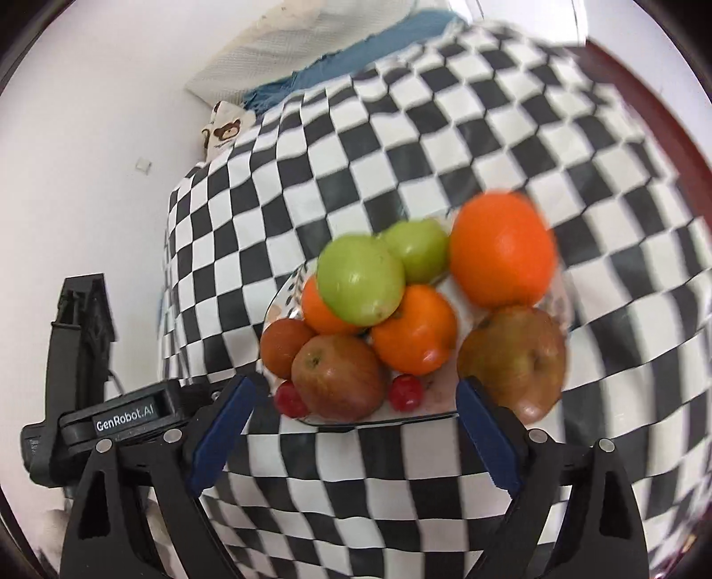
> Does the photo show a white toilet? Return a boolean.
False
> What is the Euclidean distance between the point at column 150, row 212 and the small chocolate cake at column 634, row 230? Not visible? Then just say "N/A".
N/A
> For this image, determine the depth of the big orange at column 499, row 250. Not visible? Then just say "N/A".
Roughly 14.4 cm
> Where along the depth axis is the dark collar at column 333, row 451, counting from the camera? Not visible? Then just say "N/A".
N/A
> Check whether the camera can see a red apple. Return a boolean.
True
